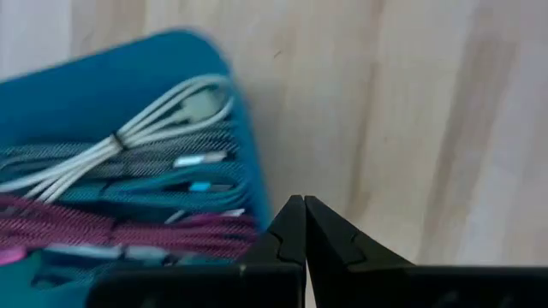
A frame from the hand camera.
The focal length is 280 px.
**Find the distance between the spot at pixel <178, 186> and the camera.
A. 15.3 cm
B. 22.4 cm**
A

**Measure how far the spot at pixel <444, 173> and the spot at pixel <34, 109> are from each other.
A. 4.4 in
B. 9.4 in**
B

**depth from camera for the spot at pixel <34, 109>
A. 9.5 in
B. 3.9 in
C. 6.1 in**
C

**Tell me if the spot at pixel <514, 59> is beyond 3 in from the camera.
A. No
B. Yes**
B

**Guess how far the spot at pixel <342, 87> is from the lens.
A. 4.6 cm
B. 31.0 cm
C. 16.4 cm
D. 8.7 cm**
C

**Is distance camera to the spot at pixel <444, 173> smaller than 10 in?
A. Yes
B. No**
A

